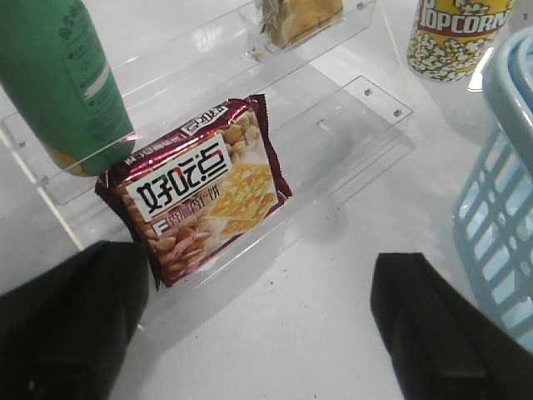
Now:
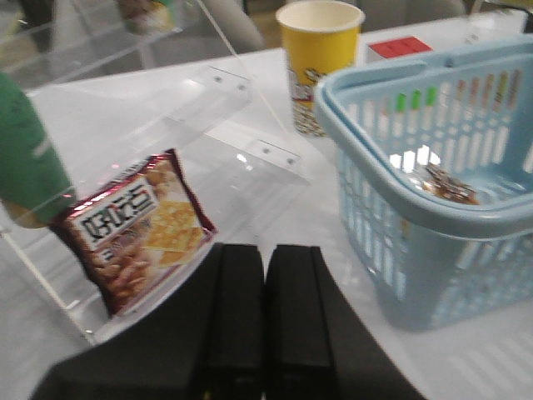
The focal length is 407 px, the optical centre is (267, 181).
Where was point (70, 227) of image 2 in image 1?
[123, 195]
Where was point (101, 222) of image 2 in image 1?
[161, 190]
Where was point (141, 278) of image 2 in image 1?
[198, 251]
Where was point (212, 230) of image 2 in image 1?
[288, 194]
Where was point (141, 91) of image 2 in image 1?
out of view
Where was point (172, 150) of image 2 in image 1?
[261, 95]
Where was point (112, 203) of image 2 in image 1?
[178, 166]
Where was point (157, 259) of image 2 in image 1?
[220, 229]
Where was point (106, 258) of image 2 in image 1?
[161, 230]
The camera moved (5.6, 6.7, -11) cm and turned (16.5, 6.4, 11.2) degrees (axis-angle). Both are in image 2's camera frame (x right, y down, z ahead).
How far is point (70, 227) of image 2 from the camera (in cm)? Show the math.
Match in image 1: (123, 195)
Lens distortion: small
Without the rotation = (123, 195) rotated by (-16.5, -6.4, -11.2) degrees = (76, 357)
Disparity in y = 357 - 227 = 130 px
Pixels from centre = 357 - 181 = 176 px
Depth = (focal length · move down - pixels from centre · move ahead) / disparity = (407 · 6.7 - 176 · (-11)) / 130 = (2726.9 - (-1936)) / 130 = 4662.9 / 130 = 35.9 cm
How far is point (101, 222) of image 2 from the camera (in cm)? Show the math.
Match in image 1: (161, 190)
Lens distortion: small
Without the rotation = (161, 190) rotated by (-16.5, -6.4, -11.2) degrees = (119, 341)
Disparity in y = 341 - 222 = 119 px
Pixels from centre = 341 - 181 = 160 px
Depth = (focal length · move down - pixels from centre · move ahead) / disparity = (407 · 6.7 - 160 · (-11)) / 119 = (2726.9 - (-1760)) / 119 = 4486.9 / 119 = 37.7 cm
